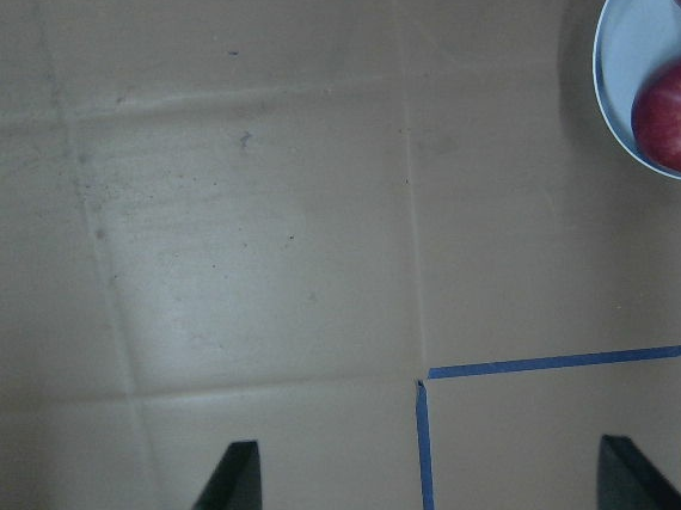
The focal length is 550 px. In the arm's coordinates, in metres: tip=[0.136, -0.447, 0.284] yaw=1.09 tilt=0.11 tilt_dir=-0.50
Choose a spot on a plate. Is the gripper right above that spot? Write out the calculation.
Plate: pixel (646, 31)
Spot straight below the gripper: (401, 253)
Offset right in the image ≈ 0.178 m
Offset up in the image ≈ 0.163 m
Image right, in the arm's axes = (cos(yaw), sin(yaw)) = (cos(1.09), sin(1.09)) = (0.462, 0.887)
Image up, in the arm's axes = (-sin(yaw), cos(yaw)) = (-0.887, 0.462)
Move = offset right * image right + offset up * image up = 0.178 * (0.462, 0.887) + 0.163 * (-0.887, 0.462) = (-0.062, 0.233) m
Goal = tip + move = (0.136, -0.447) + (-0.062, 0.233) = (0.074, -0.214) m
Distance to move = sqrt((-0.062)^2 + 0.233^2) = 0.241 m
Lined up (within 0.02 m)? 0.241 >= 0.02, so no
